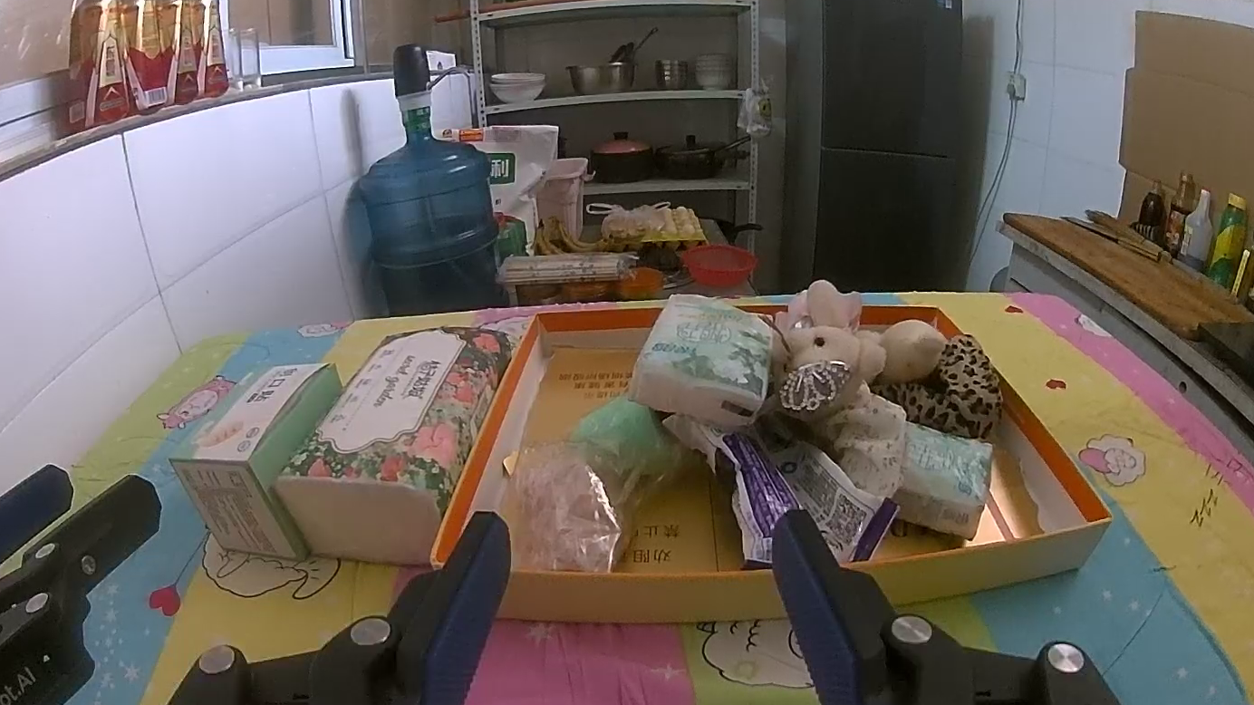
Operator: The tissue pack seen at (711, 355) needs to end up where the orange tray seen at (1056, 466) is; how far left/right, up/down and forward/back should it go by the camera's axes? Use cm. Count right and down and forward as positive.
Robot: +18.8, +5.6, -0.5
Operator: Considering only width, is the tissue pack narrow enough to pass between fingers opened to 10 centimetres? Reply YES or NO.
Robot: YES
